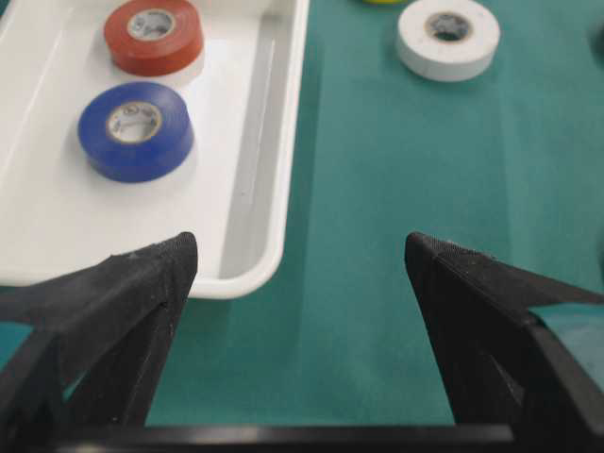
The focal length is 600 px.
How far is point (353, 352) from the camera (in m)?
0.34
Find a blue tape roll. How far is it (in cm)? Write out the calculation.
Location: (135, 131)
Edges: (83, 147), (188, 117)
Span in pixels = sqrt((188 - 83)^2 + (147 - 117)^2) = 109 px
Physical span ≈ 7.2 cm
Depth = focal length * physical span / span in pixels = 600 * 7.2 / 109 = 39.6 cm
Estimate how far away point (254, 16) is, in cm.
49.0
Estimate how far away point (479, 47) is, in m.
0.44
